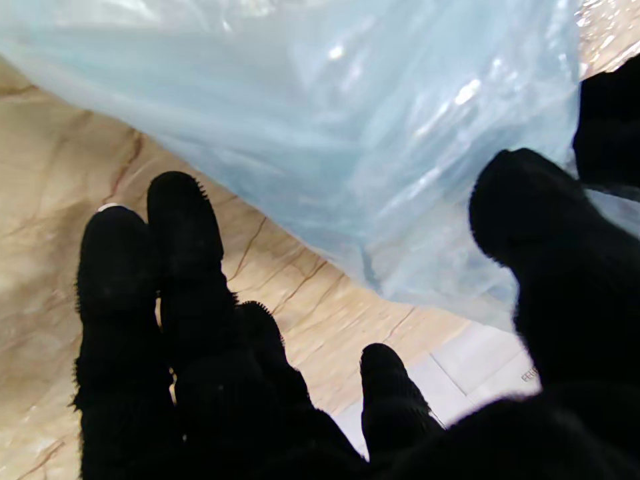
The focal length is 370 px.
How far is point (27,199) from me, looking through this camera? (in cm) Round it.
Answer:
11
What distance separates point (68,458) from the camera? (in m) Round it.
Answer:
0.20
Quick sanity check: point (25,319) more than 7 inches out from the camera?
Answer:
Nope.
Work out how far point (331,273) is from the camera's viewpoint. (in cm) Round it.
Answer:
22
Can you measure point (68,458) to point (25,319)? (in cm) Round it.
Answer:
13
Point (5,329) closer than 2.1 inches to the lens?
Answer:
Nope.
